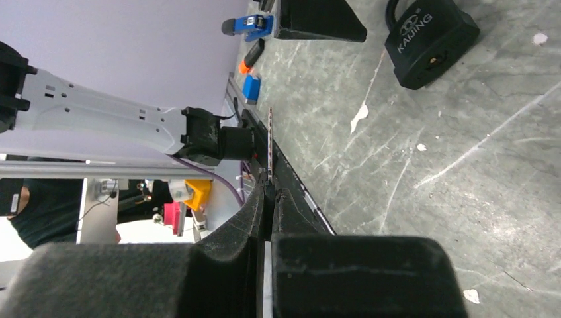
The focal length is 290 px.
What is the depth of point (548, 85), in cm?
15.6
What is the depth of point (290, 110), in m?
0.439
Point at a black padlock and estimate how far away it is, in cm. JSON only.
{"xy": [430, 43], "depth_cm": 19.0}
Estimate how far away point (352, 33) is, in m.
0.249
